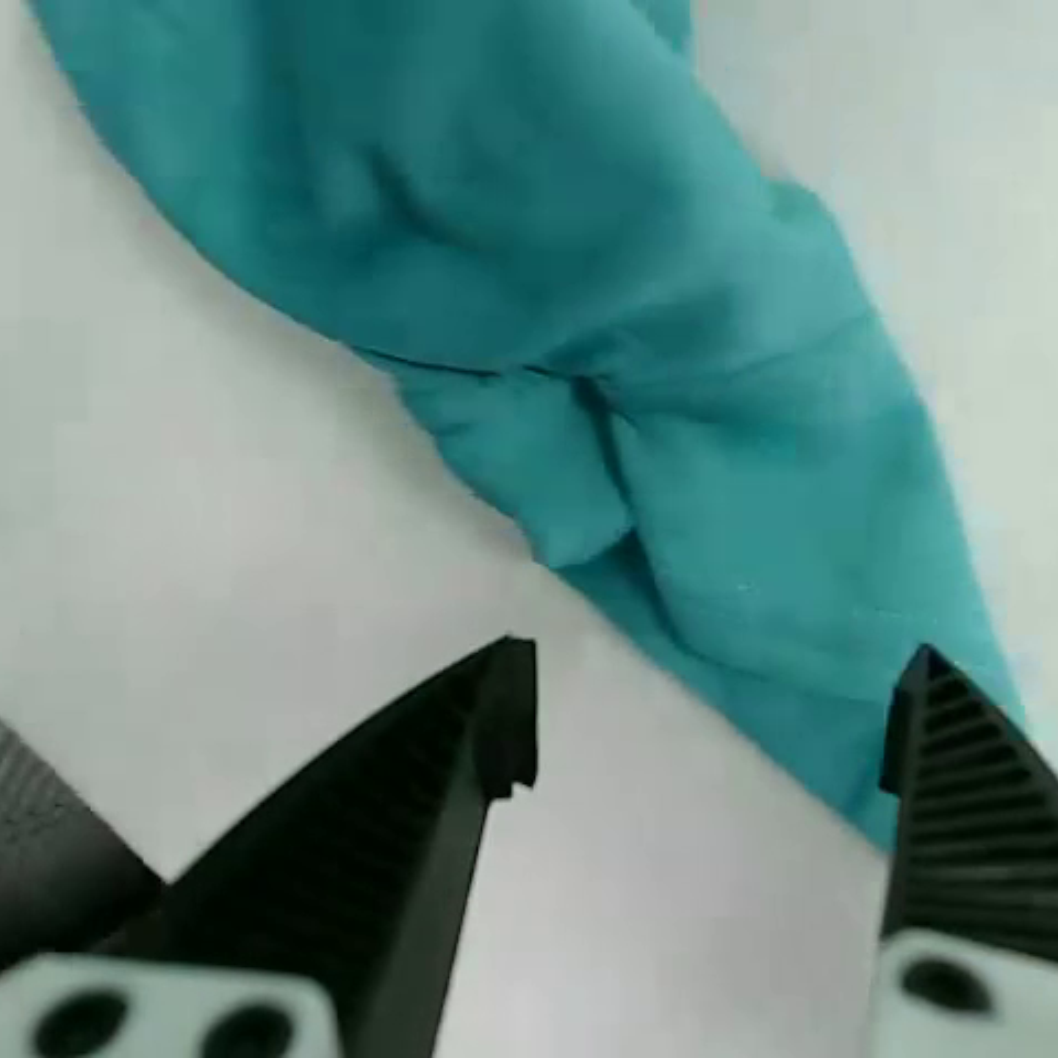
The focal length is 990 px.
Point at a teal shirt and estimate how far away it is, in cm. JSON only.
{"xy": [607, 375], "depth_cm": 18.1}
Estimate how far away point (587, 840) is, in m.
0.212
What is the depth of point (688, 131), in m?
0.149
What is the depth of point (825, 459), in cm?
18.3
